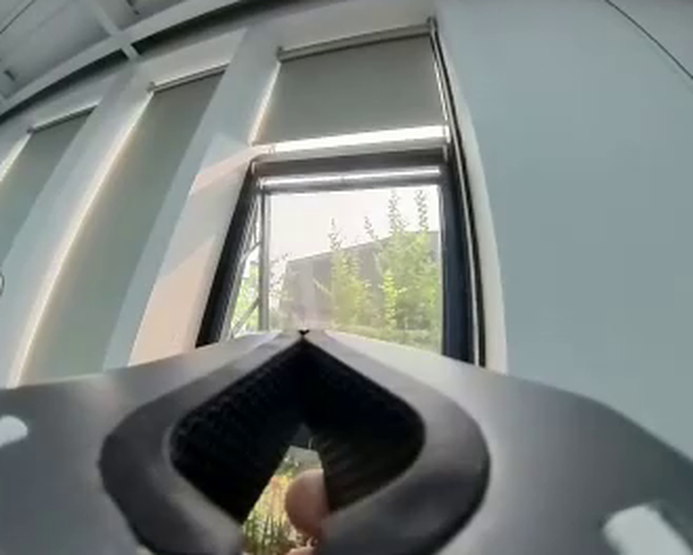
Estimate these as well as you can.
the spot at <362, 314> depth estimate (inches)	45
the spot at <427, 78> z distance from camera (inches)	40
estimated 3D distance, the spot at <454, 326> to the spot at <227, 190> (inches)	31
Euclidean the spot at <362, 314>–the spot at <200, 242> (inches)	23
closer to camera (the spot at <9, 137> vs the spot at <227, 190>)	spot at <227, 190>
the spot at <200, 242> z-depth (inches)	35
